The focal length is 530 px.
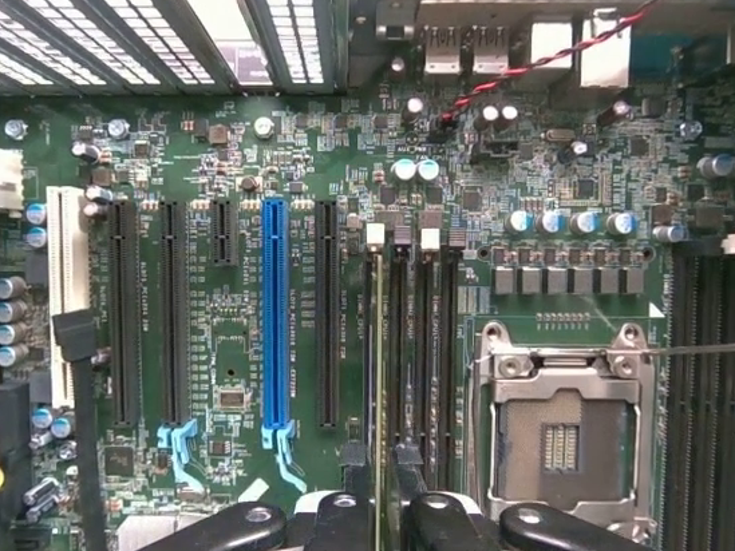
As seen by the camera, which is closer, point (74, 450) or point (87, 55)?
point (87, 55)

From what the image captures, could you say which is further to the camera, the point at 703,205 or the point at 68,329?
the point at 703,205

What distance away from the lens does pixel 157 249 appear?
0.210m

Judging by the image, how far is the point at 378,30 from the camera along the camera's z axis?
7.22 inches

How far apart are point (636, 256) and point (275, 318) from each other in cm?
14.8

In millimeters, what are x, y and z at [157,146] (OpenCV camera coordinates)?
(-84, -52, 208)

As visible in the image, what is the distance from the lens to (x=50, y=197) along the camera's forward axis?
0.193 meters

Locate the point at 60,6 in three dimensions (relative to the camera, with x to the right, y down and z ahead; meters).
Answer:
(-0.078, -0.069, 0.131)

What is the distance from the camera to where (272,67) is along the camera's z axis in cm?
18.1

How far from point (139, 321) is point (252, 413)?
59 mm

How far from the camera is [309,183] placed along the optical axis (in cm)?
21.1

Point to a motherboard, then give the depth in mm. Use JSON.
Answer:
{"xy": [253, 325], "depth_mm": 213}

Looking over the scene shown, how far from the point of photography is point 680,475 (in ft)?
0.722

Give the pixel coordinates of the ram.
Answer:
(379, 392)

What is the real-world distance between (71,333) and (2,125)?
92 millimetres

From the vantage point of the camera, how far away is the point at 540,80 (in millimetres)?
198

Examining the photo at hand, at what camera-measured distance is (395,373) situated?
0.700 ft

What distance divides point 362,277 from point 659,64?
0.144 metres

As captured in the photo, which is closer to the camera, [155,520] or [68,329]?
[68,329]
